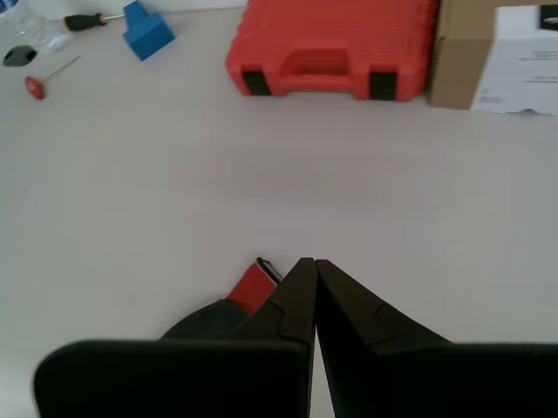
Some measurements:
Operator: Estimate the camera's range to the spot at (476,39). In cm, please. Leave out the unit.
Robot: 33.0
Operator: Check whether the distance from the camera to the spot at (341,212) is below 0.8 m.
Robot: Yes
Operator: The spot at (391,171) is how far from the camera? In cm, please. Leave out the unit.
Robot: 41.4
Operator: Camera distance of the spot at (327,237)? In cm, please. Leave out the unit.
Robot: 40.6
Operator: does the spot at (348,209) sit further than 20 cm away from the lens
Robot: Yes
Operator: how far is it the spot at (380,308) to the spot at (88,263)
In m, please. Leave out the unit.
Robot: 0.516
